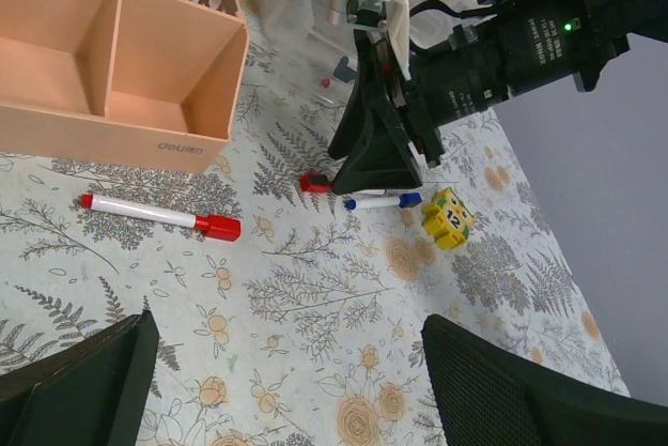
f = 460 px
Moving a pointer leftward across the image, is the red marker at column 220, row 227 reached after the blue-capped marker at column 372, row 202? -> yes
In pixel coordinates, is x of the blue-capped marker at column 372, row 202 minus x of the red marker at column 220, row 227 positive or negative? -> positive
